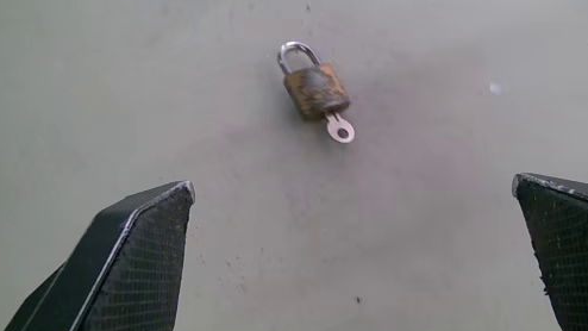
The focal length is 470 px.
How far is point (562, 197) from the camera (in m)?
0.084
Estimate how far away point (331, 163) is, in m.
0.214
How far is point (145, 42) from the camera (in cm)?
23.4
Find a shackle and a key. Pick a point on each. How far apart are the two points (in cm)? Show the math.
Shackle: at (293, 54), depth ~ 24.0 cm
Key: at (342, 127), depth ~ 21.8 cm
Gap across the image ~ 4.6 cm
Depth gap = 24.0 - 21.8 = 2.2 cm
Straight-line distance = sqrt(gap across the image**2 + depth gap**2) = sqrt(4.6**2 + 2.2**2) = 5.1 cm
